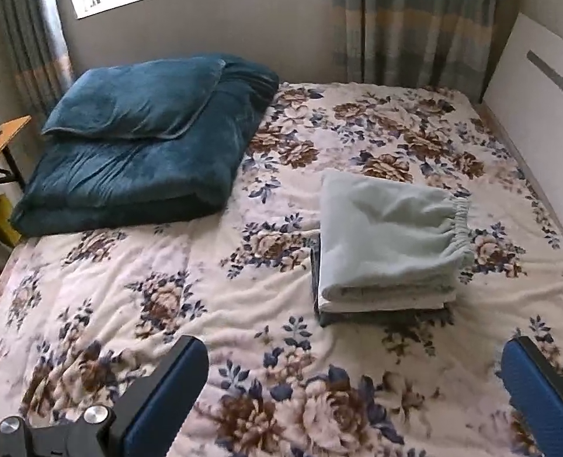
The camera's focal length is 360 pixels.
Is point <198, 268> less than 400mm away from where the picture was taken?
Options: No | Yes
No
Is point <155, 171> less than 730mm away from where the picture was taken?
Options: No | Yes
No
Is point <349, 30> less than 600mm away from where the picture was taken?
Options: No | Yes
No
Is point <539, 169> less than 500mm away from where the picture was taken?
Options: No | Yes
No
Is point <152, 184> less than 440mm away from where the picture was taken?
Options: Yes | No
No
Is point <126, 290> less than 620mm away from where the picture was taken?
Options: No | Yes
No
